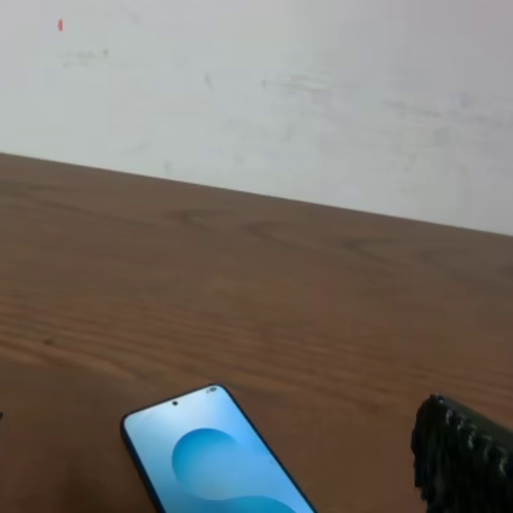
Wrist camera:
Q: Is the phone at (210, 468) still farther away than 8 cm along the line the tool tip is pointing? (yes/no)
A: Yes
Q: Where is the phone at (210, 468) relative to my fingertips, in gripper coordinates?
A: Right by 0.4 cm, down by 14.7 cm and forward by 10.9 cm
